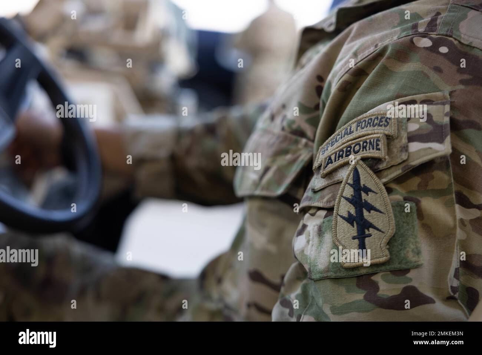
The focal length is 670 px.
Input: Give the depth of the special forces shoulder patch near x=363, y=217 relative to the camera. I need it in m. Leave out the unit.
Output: 0.486
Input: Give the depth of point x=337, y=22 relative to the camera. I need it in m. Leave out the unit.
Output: 0.629
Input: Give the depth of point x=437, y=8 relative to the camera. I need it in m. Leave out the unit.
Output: 0.518
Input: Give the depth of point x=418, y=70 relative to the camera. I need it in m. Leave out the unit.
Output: 0.501
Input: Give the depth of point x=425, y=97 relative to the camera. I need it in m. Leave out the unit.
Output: 0.491
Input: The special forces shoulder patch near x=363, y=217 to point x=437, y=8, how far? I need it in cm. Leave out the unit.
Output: 17.5
